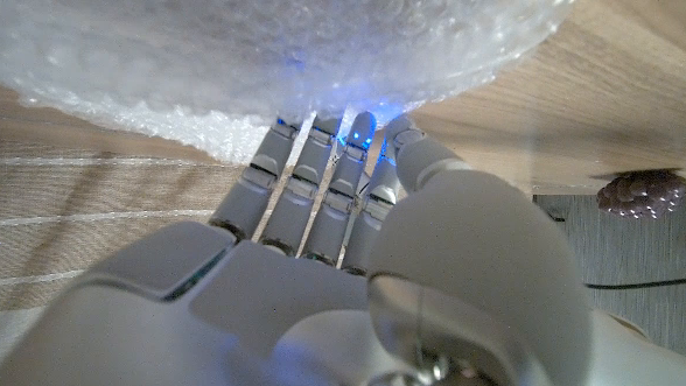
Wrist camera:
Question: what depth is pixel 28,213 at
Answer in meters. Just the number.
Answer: 0.489

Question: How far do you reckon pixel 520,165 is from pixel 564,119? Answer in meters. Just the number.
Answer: 0.150

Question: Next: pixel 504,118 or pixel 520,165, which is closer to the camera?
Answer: pixel 504,118

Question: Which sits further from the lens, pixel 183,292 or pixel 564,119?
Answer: pixel 564,119

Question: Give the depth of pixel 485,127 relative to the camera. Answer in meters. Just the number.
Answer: 0.193

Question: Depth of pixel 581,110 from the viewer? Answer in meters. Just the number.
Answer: 0.150

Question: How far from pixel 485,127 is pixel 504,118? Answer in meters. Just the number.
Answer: 0.021

